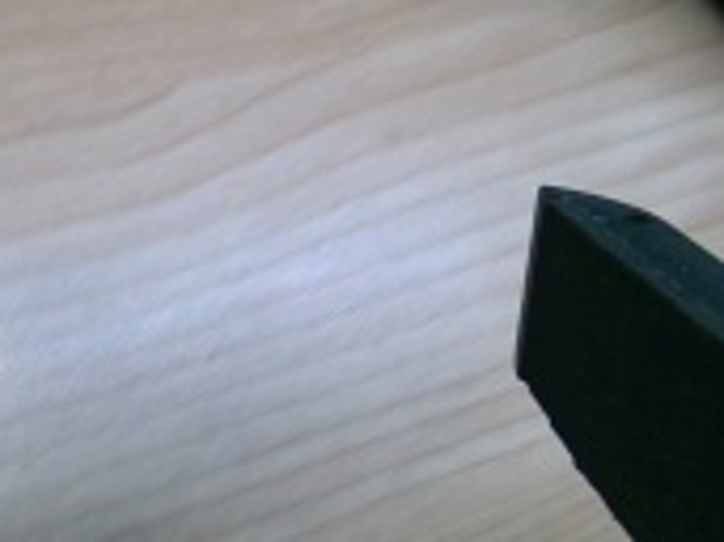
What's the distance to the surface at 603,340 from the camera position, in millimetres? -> roughly 94 mm
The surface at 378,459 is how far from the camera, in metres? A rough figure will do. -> roughly 0.15 m
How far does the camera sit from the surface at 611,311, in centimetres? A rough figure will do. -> roughly 9 cm
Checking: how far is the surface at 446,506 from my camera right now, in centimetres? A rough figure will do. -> roughly 15 cm
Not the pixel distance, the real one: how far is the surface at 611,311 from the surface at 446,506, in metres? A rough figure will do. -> roughly 0.06 m
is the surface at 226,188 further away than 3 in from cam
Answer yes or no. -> yes
